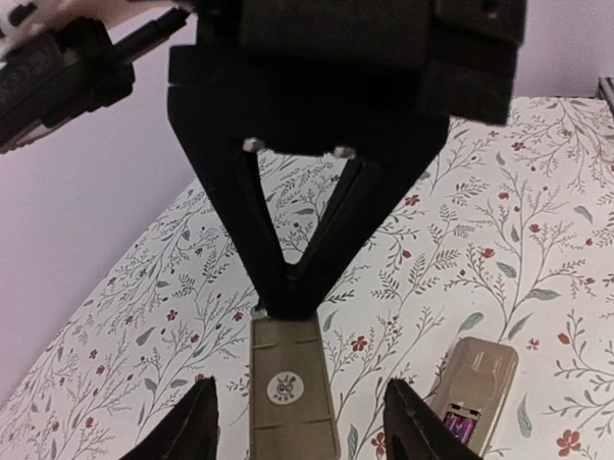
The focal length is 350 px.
pixel (248, 239) camera range - 9.7 centimetres
depth reading for pixel (53, 109) - 7.3 centimetres
camera range to pixel (114, 114) - 53.2 centimetres
pixel (508, 228) depth - 29.8 centimetres
depth of pixel (515, 91) - 48.0 centimetres
pixel (114, 114) distance from pixel (515, 91) - 69.5 centimetres
pixel (379, 353) camera depth - 26.6 centimetres
pixel (453, 133) depth from viewpoint - 44.4 centimetres
